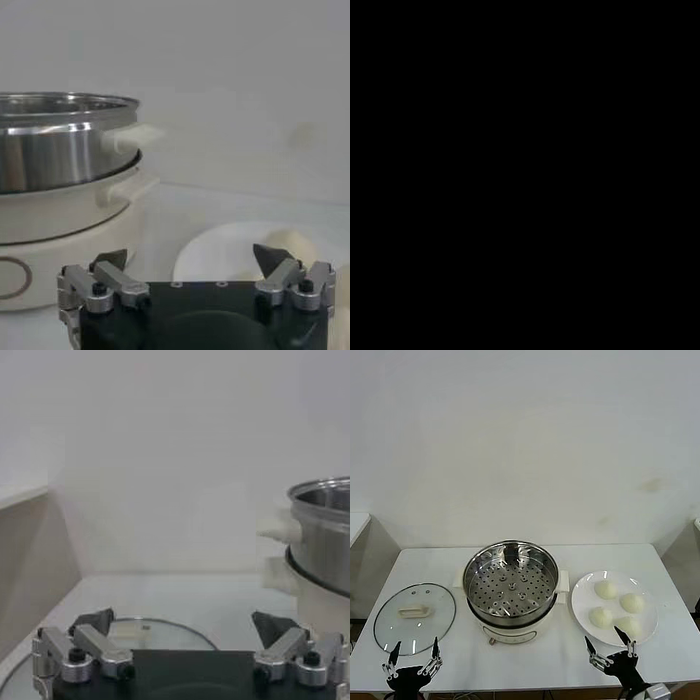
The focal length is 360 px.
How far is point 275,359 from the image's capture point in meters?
0.656

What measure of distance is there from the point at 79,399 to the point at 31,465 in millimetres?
178

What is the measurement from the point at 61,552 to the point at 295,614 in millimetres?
517

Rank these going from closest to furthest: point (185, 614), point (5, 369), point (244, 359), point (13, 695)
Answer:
1. point (13, 695)
2. point (185, 614)
3. point (244, 359)
4. point (5, 369)

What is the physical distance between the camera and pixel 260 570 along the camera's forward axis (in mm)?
746

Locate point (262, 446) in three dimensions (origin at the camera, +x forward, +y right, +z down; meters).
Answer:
(0.696, 0.170, -0.151)

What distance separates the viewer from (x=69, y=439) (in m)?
0.747

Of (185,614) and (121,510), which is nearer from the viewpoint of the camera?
(185,614)

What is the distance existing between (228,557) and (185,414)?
304 millimetres

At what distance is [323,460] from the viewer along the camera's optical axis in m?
0.685

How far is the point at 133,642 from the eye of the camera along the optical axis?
52.5 centimetres

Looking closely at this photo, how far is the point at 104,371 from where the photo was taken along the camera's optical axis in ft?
2.317

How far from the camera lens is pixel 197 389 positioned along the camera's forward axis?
689 mm

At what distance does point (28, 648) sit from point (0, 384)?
0.543 m

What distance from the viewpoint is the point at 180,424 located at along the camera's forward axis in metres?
0.709

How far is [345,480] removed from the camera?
18.72 inches

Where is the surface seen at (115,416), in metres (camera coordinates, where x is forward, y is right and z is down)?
(0.723, -0.121, -0.219)

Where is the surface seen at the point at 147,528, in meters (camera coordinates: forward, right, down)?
(0.766, -0.061, 0.007)

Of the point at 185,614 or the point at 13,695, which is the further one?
the point at 185,614

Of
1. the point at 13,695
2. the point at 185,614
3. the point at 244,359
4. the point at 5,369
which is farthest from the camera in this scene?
the point at 5,369

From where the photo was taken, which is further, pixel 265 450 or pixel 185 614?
pixel 265 450

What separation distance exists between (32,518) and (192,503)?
14.23 inches

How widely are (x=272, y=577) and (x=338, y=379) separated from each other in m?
0.446
